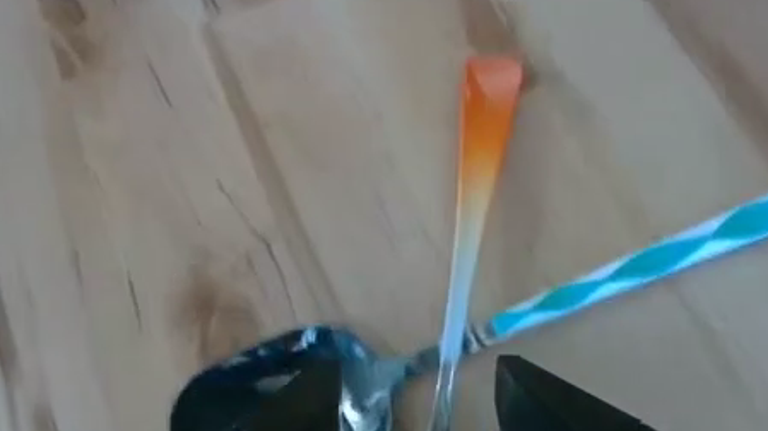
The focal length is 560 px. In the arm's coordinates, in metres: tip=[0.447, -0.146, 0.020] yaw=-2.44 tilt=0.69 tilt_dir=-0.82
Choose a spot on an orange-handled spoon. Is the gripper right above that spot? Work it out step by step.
Orange-handled spoon: at (459, 300)
Going straight down, the gripper lands at: (420, 403)
Gap right in the image ≈ 0.011 m
Gap up in the image ≈ 0.026 m
Image right, in the arm's axes = (cos(yaw), sin(yaw)) = (cos(-2.44), sin(-2.44)) = (-0.764, -0.645)
Image up, in the arm's axes = (-sin(yaw), cos(yaw)) = (0.645, -0.764)
Move = gap right × image right + gap up × image up = 0.011 × (-0.764, -0.645) + 0.026 × (0.645, -0.764) = (0.008, -0.027) m
New position = tip + move = (0.447, -0.146) + (0.008, -0.027) = (0.455, -0.173) m
Distance to move = √(0.008² + (-0.027)²) = 0.028 m
Lined up (within 0.02 m)? 0.028 ≥ 0.02, so no
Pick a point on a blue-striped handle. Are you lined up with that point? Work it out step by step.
Blue-striped handle: at (678, 255)
Going straight down, the gripper lands at: (420, 403)
Gap right in the image ≈ 0.065 m
Gap up in the image ≈ 0.035 m
Image right, in the arm's axes = (cos(yaw), sin(yaw)) = (cos(-2.44), sin(-2.44)) = (-0.764, -0.645)
Image up, in the arm's axes = (-sin(yaw), cos(yaw)) = (0.645, -0.764)
Move = gap right × image right + gap up × image up = 0.065 × (-0.764, -0.645) + 0.035 × (0.645, -0.764) = (-0.027, -0.069) m
New position = tip + move = (0.447, -0.146) + (-0.027, -0.069) = (0.420, -0.215) m
Distance to move = √((-0.027)² + (-0.069)²) = 0.074 m
Lined up (within 0.02 m)? 0.074 ≥ 0.02, so no
